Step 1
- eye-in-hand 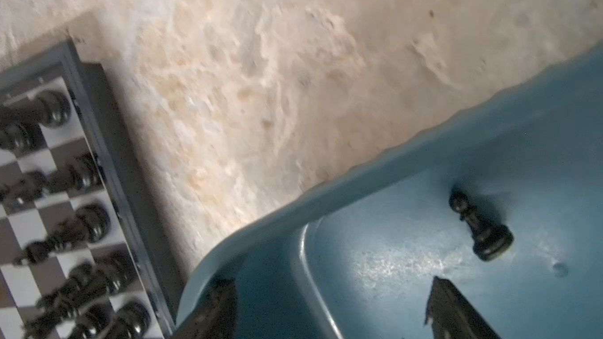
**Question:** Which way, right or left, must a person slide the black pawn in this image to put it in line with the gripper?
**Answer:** Left

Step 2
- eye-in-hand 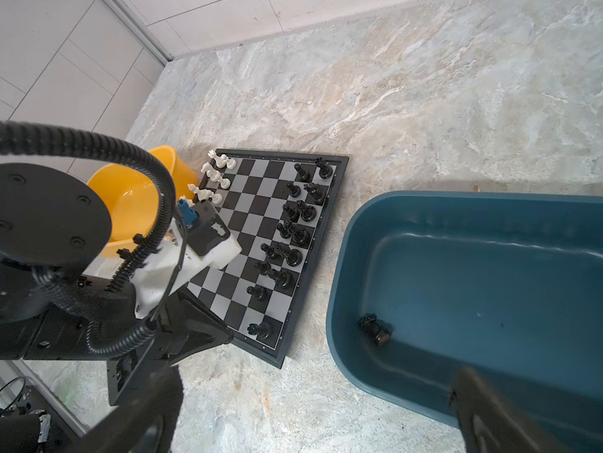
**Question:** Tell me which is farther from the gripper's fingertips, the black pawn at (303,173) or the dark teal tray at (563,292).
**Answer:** The black pawn

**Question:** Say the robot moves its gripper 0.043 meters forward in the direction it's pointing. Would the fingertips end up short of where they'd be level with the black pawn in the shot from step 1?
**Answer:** Nope

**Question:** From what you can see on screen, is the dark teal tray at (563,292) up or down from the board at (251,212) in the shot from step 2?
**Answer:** Down

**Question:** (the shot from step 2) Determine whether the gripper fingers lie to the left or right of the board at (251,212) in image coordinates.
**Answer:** Right

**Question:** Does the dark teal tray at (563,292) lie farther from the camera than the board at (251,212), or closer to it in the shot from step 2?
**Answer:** Closer

